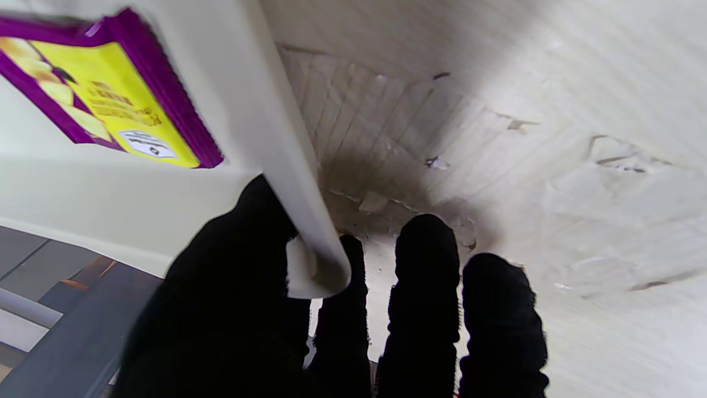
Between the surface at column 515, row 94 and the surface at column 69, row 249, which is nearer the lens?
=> The surface at column 515, row 94.
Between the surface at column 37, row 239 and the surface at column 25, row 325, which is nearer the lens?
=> The surface at column 25, row 325.
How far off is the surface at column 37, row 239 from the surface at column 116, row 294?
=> 12.4 cm.
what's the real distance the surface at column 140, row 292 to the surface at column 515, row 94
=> 43.7 cm.
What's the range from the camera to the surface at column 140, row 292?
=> 37.1 cm.
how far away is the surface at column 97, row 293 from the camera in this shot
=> 35.4 cm.
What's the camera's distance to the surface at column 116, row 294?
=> 36.1 cm.
